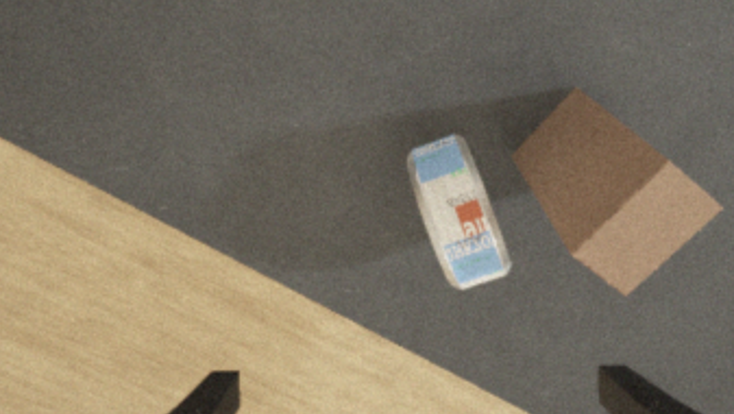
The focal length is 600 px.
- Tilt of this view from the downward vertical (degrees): 26
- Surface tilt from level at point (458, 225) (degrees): 18
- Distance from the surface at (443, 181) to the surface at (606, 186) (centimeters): 8
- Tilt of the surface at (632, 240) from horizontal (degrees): 0
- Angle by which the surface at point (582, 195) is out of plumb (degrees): 0
